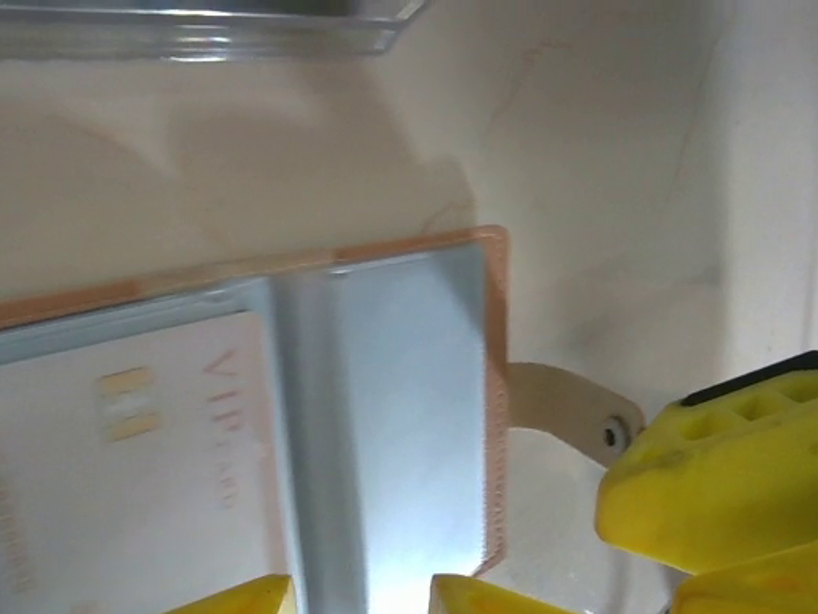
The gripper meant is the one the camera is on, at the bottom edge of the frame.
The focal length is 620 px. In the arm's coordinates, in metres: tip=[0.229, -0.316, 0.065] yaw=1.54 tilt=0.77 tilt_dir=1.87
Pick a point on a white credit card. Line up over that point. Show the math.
White credit card: at (112, 471)
Going straight down, the gripper lands at: (234, 525)
Error right in the picture ≈ -0.023 m
Error up in the picture ≈ 0.017 m
Picture right, in the arm's axes = (cos(yaw), sin(yaw)) = (cos(1.54), sin(1.54)) = (0.031, 1.000)
Picture up, in the arm's axes = (-sin(yaw), cos(yaw)) = (-1.000, 0.031)
Move = error right · picture right + error up · picture up = -0.023 · (0.031, 1.000) + 0.017 · (-1.000, 0.031) = (-0.018, -0.022) m
New position = tip + move = (0.229, -0.316) + (-0.018, -0.022) = (0.211, -0.338) m
Length of the move = √((-0.018)² + (-0.022)²) = 0.028 m
Already lined up (within 0.02 m)? 0.028 ≥ 0.02, so no
